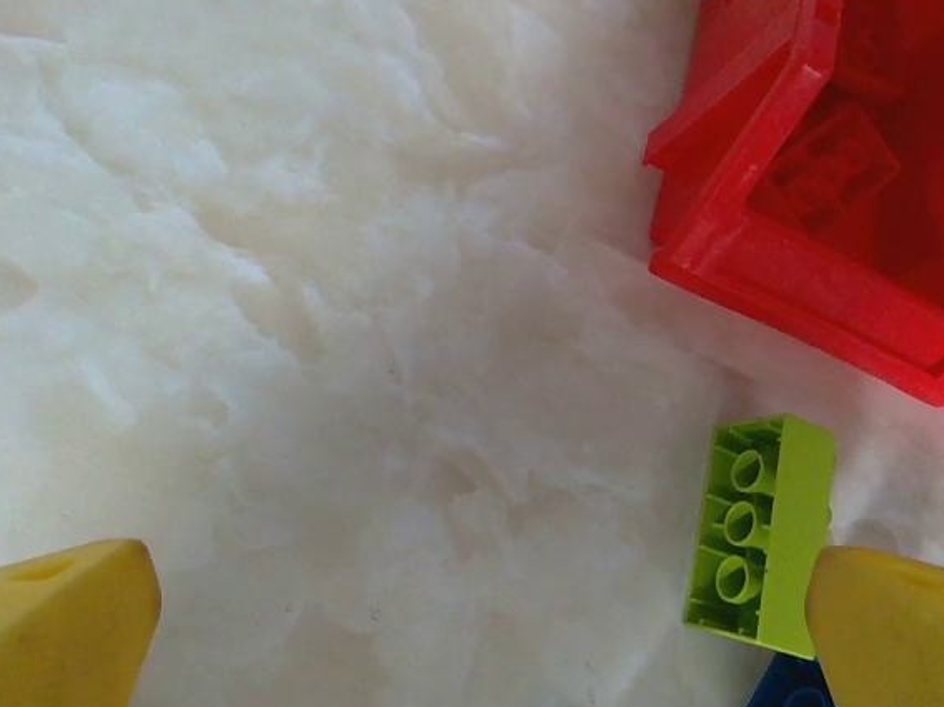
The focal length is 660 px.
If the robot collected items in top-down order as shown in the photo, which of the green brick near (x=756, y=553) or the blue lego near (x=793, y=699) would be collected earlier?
the green brick
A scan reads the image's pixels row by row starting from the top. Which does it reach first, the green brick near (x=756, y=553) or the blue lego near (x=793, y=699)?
the green brick
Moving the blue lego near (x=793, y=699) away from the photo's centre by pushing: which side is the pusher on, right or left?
left
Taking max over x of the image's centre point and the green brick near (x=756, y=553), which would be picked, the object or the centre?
the object
